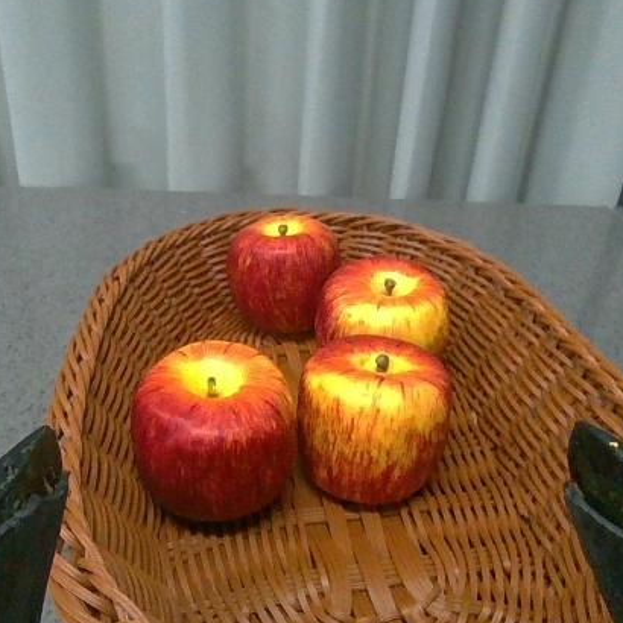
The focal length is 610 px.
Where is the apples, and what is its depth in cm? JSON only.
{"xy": [374, 418], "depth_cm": 23.9}
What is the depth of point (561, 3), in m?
0.588
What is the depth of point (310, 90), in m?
0.602
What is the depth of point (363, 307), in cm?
30.5
